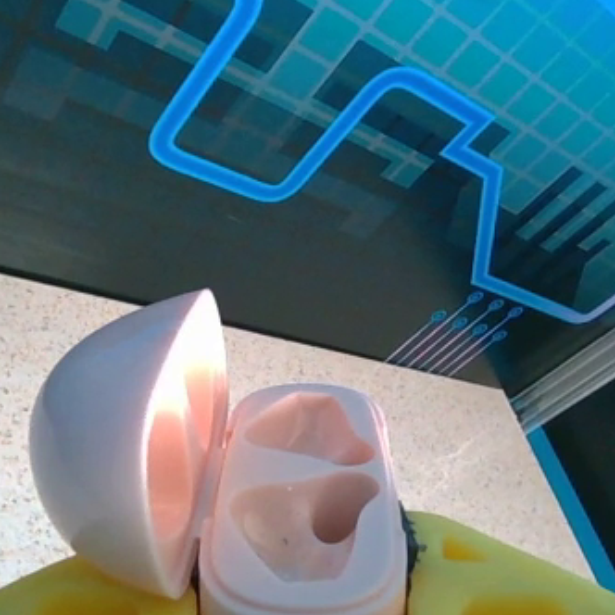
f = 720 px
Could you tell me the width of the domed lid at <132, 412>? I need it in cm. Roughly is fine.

Around 2 cm

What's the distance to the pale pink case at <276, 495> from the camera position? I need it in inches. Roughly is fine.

Around 3 in

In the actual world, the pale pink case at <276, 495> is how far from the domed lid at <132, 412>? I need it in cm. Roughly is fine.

Around 2 cm

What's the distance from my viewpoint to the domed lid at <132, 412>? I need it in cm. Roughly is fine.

Around 7 cm

